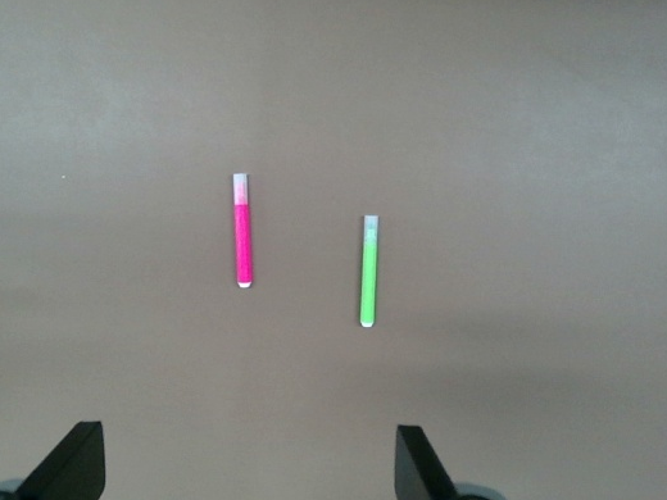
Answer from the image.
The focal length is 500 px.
Input: If the image were spun half a turn in its own plane, would the green pen near 371,219 lie to the left or right of the pink pen near 240,178?
Output: left
Input: From the camera's angle, does the pink pen near 240,178 head right if it's pushed at the green pen near 371,219?
Output: yes
